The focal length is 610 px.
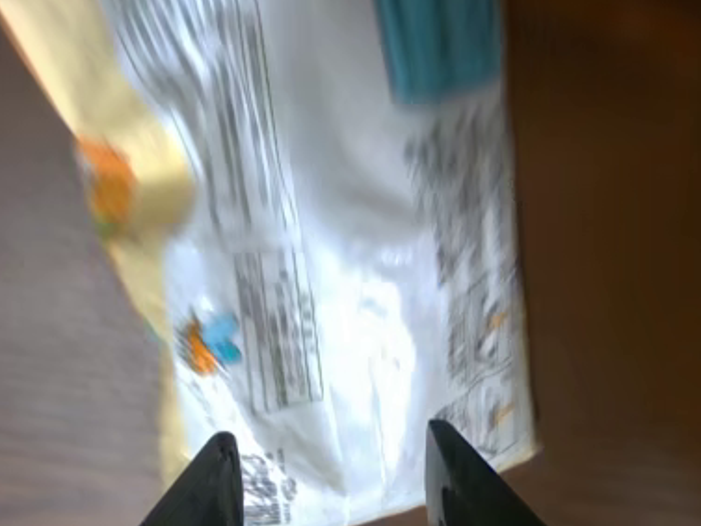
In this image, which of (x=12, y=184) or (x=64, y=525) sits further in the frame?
(x=64, y=525)

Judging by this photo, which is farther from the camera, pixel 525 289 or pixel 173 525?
pixel 525 289

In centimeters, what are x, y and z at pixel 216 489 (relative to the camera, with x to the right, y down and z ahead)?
(-1.6, 2.7, 7.2)

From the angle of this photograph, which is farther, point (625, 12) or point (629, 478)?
point (629, 478)

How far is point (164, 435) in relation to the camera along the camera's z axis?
0.675ft

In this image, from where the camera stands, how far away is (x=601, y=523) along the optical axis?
0.850ft

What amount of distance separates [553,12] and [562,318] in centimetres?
10.1

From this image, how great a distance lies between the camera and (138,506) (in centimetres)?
21.6

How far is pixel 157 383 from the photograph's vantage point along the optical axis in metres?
0.198

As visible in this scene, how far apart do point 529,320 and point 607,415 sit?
0.189 ft

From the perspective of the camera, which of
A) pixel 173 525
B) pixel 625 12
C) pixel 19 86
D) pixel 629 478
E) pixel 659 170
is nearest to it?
pixel 173 525

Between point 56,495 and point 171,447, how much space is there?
0.148 ft

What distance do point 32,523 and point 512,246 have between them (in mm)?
194

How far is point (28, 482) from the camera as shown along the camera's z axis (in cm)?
20.4

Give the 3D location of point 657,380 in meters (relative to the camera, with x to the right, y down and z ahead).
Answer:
(0.115, 0.044, 0.234)

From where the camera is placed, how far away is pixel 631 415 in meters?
0.238

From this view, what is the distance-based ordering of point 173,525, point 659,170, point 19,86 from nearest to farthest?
point 173,525
point 19,86
point 659,170

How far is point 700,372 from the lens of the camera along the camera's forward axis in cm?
23.6

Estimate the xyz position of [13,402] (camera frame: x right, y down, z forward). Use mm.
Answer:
(-111, 46, 191)

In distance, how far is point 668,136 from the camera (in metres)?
0.196

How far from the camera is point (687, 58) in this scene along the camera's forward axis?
18.7cm

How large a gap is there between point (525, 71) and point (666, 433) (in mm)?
159

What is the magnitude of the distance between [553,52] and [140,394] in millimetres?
168
